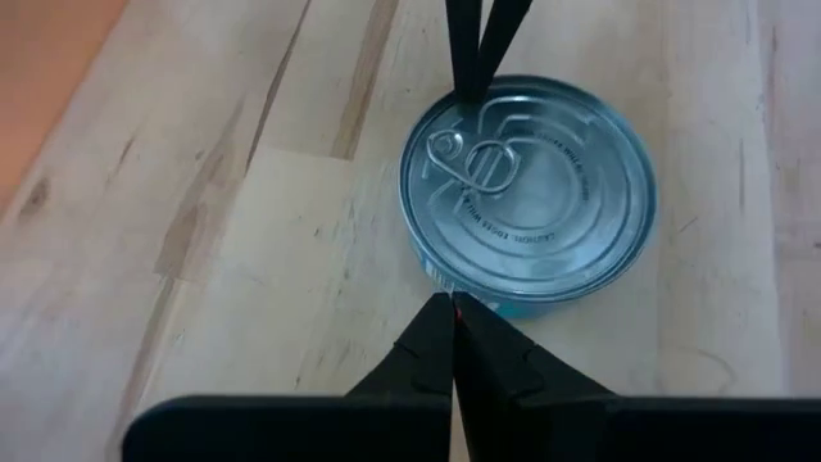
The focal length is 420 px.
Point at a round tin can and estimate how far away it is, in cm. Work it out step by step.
Location: (529, 199)
Endpoints: (409, 227), (645, 153)
Span in pixels = √((645 - 409)² + (227 - 153)²) = 247 px
Physical span ≈ 8.1 cm
Depth = focal length · physical span / span in pixels = 420 · 8.1 / 247 = 13.8 cm
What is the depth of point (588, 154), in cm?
13.9
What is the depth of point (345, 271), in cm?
16.4
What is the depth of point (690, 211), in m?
0.172
